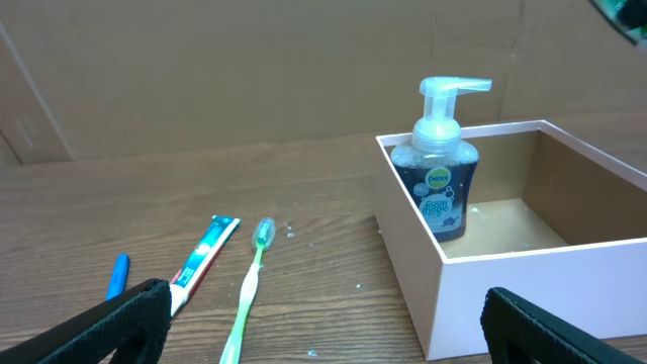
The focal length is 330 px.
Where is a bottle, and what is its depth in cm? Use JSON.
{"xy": [435, 161], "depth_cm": 30.1}
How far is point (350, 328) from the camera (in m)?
0.27
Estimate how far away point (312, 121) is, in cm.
60.4
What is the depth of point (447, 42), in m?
0.55
